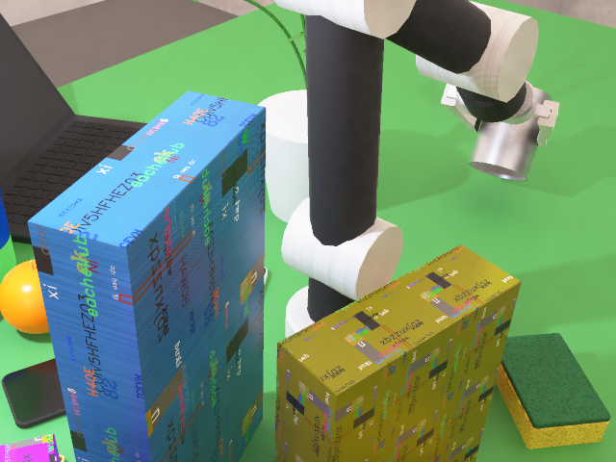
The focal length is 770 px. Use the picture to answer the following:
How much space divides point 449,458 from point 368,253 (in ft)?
0.603

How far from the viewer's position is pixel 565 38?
1.530 meters

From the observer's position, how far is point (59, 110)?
1.123 metres

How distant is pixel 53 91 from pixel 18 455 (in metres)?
0.818

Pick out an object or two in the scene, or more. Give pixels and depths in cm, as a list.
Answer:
- sponge [550,393]: 69.8 cm
- box [162,288]: 43.9 cm

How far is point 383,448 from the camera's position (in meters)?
0.530

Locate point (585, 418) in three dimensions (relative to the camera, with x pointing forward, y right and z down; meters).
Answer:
(0.676, 0.243, 0.163)

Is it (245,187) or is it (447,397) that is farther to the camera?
(447,397)

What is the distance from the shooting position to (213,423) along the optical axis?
1.895 ft

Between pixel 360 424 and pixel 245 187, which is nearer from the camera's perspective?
pixel 360 424

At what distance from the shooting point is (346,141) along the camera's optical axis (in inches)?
24.49

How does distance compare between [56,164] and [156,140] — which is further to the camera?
[56,164]

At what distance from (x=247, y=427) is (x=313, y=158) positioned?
0.238m

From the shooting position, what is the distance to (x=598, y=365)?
0.778 m

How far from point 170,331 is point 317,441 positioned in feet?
0.388

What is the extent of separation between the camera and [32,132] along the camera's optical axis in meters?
1.058

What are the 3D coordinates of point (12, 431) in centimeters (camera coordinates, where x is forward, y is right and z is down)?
(68.0, -25.9, 17.6)

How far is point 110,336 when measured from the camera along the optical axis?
43.1 cm
